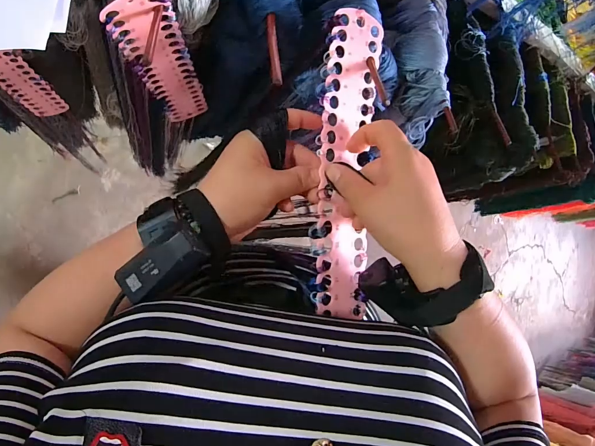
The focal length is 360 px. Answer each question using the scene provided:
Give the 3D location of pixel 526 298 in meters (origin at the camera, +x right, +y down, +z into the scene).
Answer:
(1.730, 0.592, 2.238)

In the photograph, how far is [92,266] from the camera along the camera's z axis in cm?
25.4

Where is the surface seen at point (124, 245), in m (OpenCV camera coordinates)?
(-0.138, 0.020, 0.262)

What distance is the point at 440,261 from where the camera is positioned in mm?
251

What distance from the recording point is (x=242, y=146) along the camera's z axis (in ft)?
0.941

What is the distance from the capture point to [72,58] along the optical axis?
362mm

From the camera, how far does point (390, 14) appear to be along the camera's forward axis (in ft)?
1.215

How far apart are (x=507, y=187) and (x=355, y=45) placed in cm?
65.7

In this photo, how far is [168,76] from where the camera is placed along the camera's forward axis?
358 mm

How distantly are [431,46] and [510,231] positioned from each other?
2185 mm

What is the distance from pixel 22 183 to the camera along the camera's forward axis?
1036mm

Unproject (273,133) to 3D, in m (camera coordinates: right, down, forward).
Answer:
(-0.019, -0.076, 0.297)

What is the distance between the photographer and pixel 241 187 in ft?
0.901

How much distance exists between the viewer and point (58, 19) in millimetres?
186

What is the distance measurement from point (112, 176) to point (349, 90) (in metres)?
1.146

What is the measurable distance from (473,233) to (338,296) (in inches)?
78.55
